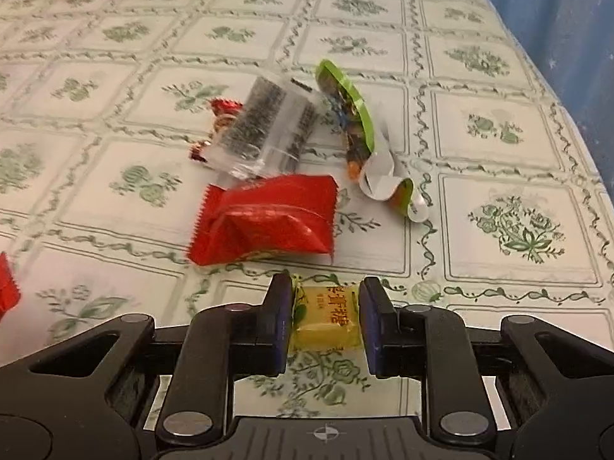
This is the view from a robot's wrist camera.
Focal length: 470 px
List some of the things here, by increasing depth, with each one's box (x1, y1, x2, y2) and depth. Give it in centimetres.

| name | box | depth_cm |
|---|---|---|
| clear plastic snack packet | [316, 60, 428, 223] | 22.7 |
| clear plastic snack packet | [200, 74, 319, 180] | 24.4 |

